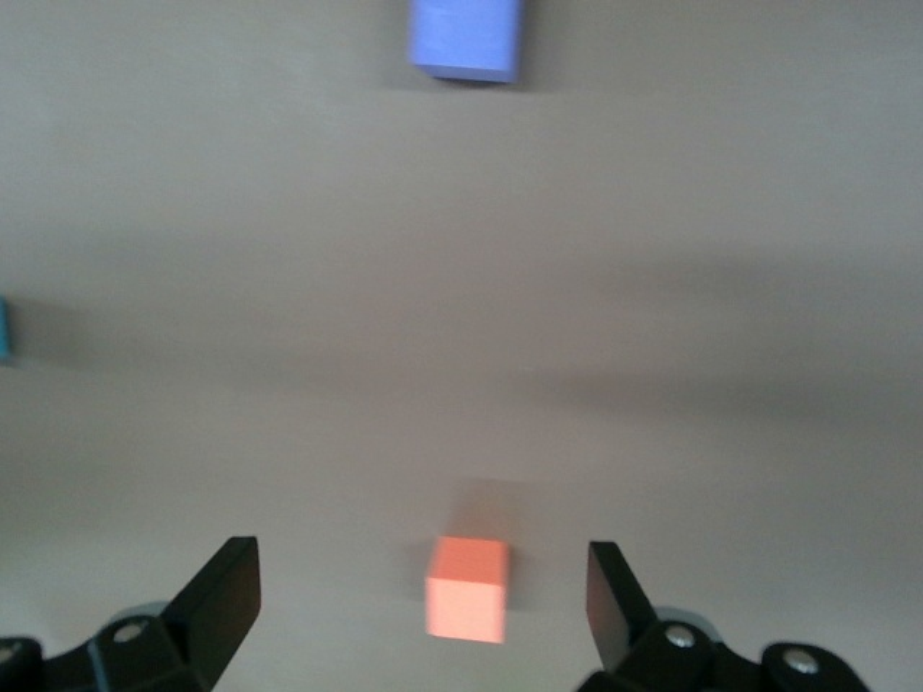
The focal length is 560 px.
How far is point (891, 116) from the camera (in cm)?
36.9
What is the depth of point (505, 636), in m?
0.556
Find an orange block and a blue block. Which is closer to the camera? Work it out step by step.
Orange block: pixel (469, 568), depth ~ 48.7 cm
Blue block: pixel (463, 39), depth ~ 33.1 cm
Comparison: 33.1 < 48.7
Answer: blue block
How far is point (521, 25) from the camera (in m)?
0.379
